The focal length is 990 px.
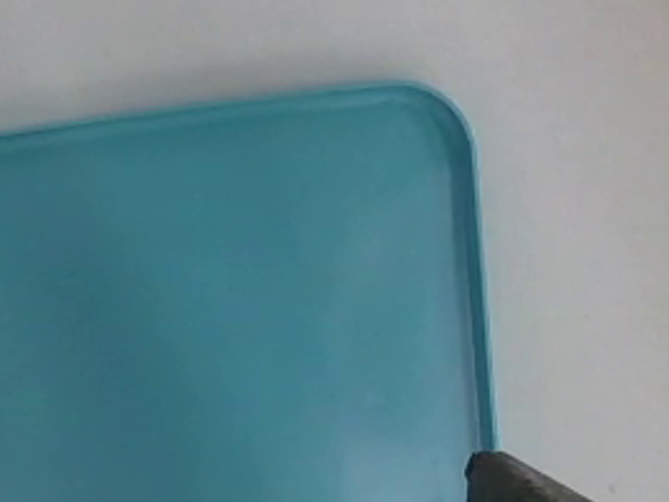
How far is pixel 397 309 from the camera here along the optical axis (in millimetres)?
297

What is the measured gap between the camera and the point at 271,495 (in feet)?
0.977

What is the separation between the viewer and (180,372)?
0.975 feet

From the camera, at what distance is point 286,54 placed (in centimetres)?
29.7

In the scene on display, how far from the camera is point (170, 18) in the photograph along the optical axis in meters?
0.297

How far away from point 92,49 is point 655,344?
0.613 ft

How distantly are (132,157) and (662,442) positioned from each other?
0.581ft

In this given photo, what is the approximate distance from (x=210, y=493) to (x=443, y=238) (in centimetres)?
10.4

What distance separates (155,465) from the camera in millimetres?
298

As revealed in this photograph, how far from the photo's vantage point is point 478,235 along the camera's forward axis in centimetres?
29.5

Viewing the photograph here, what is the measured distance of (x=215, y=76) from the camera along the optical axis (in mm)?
297

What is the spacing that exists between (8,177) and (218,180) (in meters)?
0.065

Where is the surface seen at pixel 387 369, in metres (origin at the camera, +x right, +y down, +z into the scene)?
(0.015, 0.036, 0.297)

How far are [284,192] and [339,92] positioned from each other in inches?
1.29

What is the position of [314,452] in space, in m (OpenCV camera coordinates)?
(-0.006, 0.061, 0.298)

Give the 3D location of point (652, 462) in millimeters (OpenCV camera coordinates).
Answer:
(92, 63, 299)

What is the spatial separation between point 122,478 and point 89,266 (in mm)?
67

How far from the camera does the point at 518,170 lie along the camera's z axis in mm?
298
